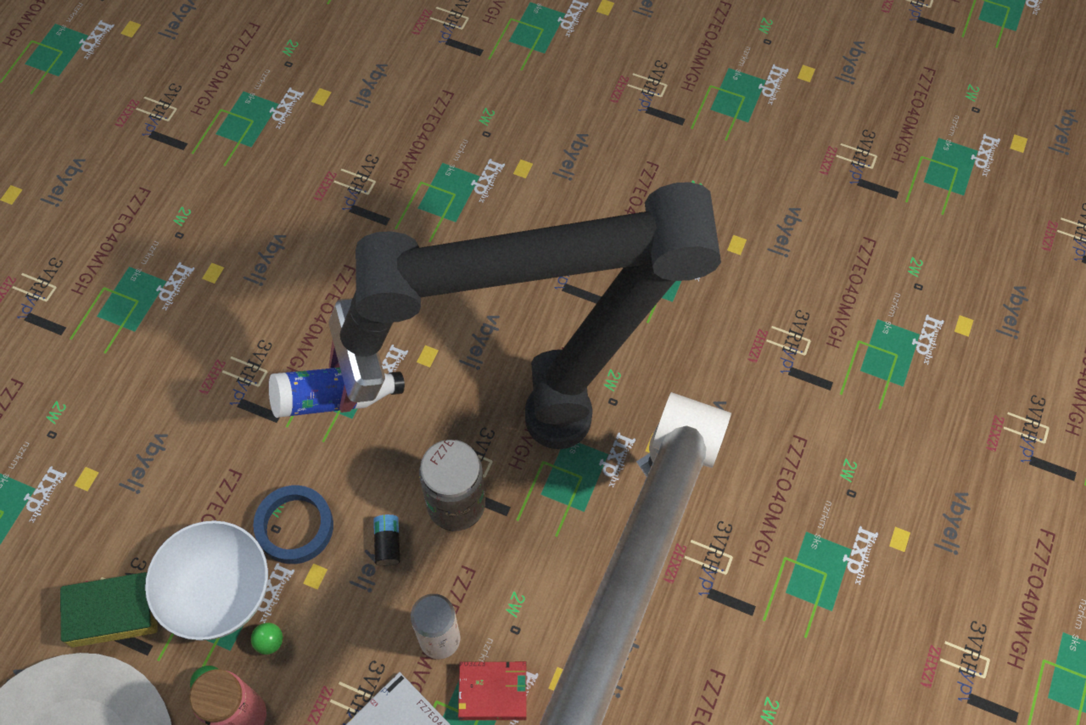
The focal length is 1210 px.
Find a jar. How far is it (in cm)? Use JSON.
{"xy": [452, 485], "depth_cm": 150.1}
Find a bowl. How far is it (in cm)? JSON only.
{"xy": [207, 581], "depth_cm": 159.2}
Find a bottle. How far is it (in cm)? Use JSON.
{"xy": [319, 391], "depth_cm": 151.5}
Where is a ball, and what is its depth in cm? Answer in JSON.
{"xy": [266, 638], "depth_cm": 152.5}
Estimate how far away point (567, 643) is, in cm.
156.5
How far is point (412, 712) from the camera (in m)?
1.514
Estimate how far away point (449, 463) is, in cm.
151.3
